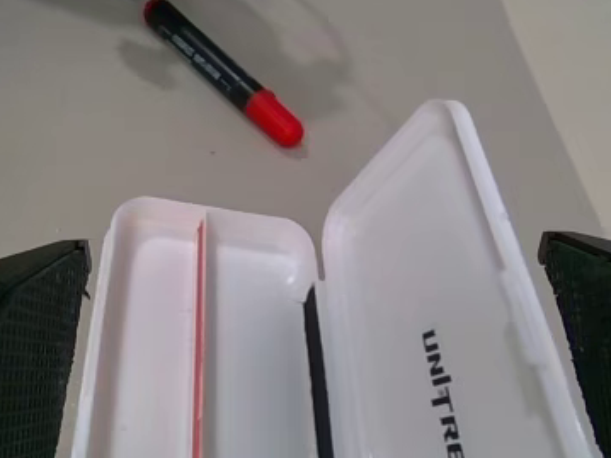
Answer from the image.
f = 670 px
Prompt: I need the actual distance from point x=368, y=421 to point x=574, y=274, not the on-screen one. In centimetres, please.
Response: 16.3 centimetres

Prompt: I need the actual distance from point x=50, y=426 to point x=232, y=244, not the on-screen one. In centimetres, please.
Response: 21.6 centimetres

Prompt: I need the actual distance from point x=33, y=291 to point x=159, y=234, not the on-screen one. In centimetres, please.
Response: 21.8 centimetres

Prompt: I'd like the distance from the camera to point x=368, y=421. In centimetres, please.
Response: 24.6 centimetres

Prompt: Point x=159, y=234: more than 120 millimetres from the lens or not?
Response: Yes

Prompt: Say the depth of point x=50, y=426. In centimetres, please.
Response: 8.2 centimetres

